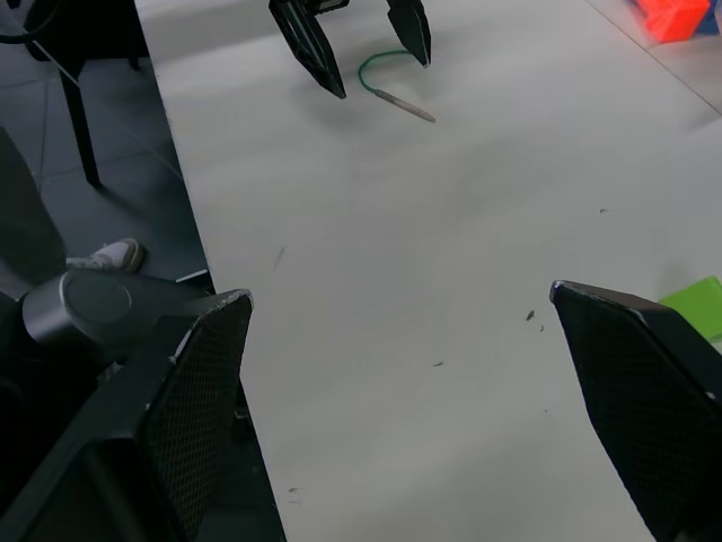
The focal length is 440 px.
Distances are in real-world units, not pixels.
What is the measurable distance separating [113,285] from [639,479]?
1.439 feet

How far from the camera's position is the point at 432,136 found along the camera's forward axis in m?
0.332

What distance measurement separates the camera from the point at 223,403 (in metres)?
0.083

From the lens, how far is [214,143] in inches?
13.22

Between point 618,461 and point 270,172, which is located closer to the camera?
point 618,461

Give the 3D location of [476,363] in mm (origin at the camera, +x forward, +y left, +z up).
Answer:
(238, -62, -51)

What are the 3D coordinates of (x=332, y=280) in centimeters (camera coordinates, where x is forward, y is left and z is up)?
(27.0, 1.8, -0.8)

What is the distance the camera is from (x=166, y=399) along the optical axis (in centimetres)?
6.1

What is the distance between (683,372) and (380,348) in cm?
18.9

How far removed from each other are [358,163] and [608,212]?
0.573ft

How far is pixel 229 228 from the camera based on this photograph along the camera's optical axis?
0.293 m

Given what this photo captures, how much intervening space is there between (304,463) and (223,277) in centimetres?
12.1

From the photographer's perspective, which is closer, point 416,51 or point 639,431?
point 639,431

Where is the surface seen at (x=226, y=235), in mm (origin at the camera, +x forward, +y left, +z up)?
(291, 89, 21)

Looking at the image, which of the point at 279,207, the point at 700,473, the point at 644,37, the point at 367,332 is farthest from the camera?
the point at 644,37

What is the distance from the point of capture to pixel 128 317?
1.323 ft

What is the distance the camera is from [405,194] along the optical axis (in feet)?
0.994

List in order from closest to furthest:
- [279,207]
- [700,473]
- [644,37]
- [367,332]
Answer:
[700,473]
[367,332]
[279,207]
[644,37]

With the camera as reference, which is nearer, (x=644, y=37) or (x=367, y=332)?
(x=367, y=332)

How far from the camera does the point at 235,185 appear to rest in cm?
31.3

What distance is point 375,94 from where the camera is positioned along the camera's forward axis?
357 mm

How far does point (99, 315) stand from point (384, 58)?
0.334 metres

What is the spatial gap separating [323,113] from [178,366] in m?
0.313
